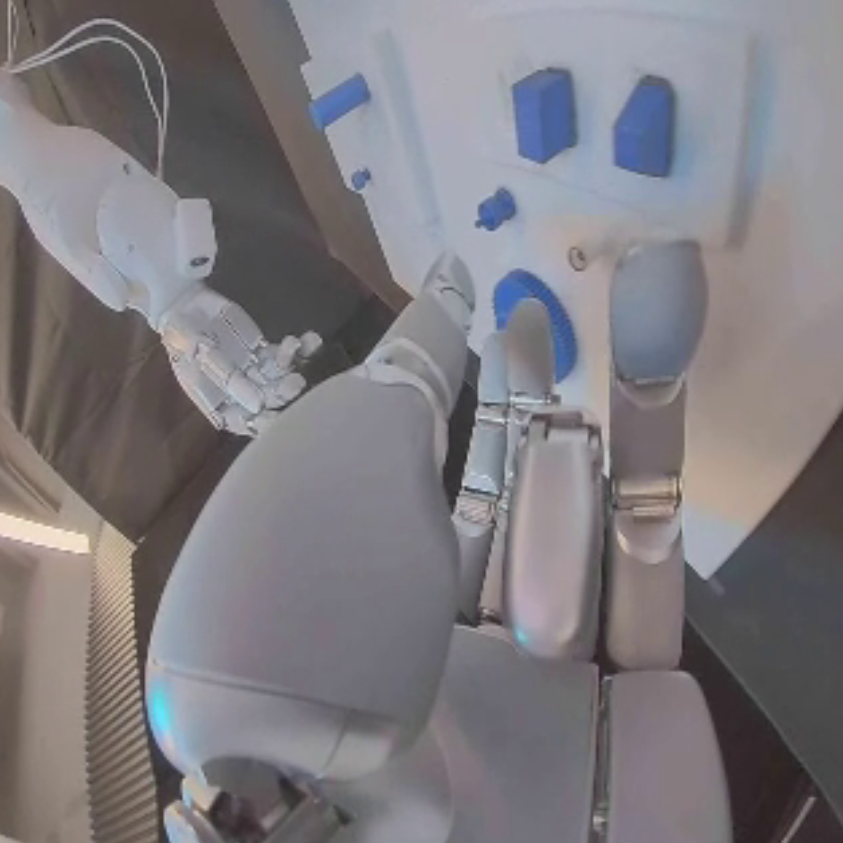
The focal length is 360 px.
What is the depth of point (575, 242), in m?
0.144
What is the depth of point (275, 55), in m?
0.345
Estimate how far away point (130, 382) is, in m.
1.038
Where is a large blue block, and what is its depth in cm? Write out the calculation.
Position in the image: (540, 100)
Edge pixels: (541, 72), (548, 160)
Span in pixels = √((548 − 541)² + (160 − 72)²) = 88 px
Physical span ≈ 2.5 cm
Distance from the camera = focal length × physical span / span in pixels = 360 × 2.5 / 88 = 10.2 cm
